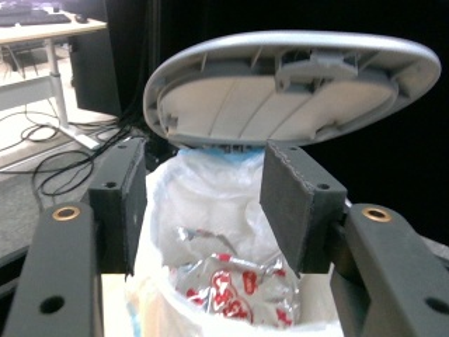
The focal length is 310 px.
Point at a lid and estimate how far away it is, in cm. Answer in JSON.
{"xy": [295, 87], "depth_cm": 18.3}
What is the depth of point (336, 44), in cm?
14.2
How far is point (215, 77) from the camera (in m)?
0.180
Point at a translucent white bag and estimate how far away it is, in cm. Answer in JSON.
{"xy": [202, 186], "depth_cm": 32.8}
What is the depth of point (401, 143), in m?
1.021
